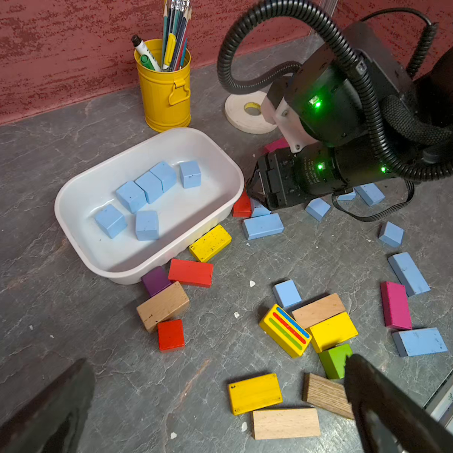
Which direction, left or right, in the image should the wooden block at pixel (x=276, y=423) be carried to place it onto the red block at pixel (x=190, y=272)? Left
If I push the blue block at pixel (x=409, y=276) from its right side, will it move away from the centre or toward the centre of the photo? Toward the centre
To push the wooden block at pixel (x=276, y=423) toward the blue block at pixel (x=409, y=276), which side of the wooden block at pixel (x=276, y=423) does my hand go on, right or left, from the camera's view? Left
